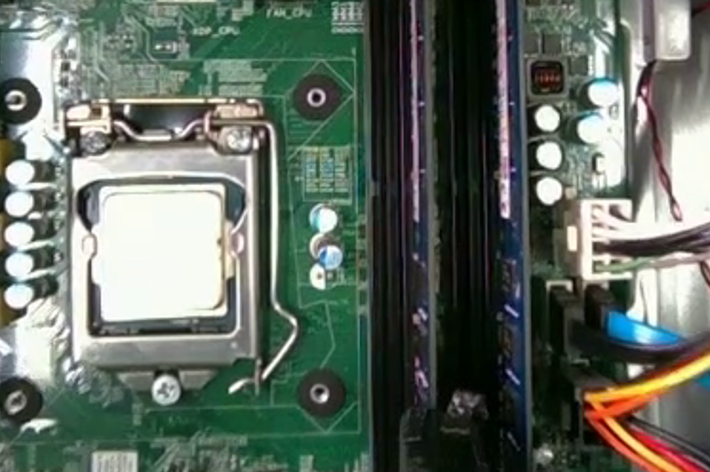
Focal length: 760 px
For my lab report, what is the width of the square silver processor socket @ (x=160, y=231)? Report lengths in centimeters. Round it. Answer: 3 centimeters
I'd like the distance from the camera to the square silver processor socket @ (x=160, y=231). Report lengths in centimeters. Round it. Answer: 18 centimeters
